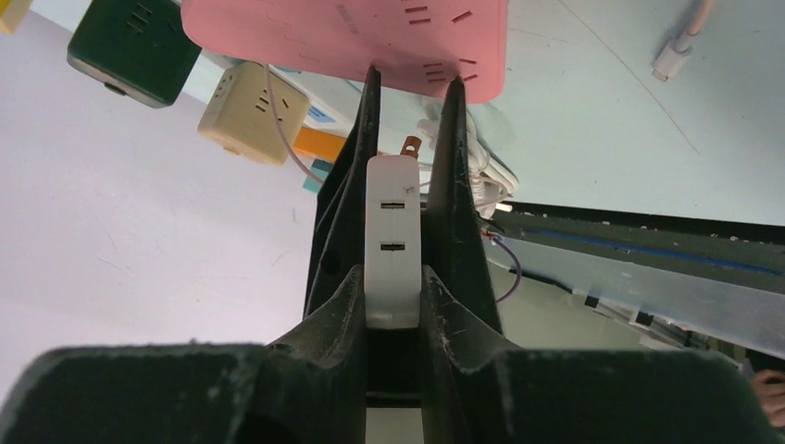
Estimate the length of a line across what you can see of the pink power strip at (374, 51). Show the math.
Actual size ≈ 11.2 cm
Edge pixels: (214, 51), (504, 51)
Size in pixels = 504 − 214 = 290 px
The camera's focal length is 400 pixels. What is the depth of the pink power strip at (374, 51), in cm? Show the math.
Distance from the camera = focal length × actual size / size in pixels = 400 × 11.2 / 290 = 15.4 cm
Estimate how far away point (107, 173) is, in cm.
70.2
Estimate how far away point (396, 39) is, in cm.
14.3
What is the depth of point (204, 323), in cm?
80.4
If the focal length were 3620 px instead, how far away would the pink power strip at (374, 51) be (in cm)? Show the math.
Distance from the camera = focal length × actual size / size in pixels = 3620 × 11.2 / 290 = 139.8 cm
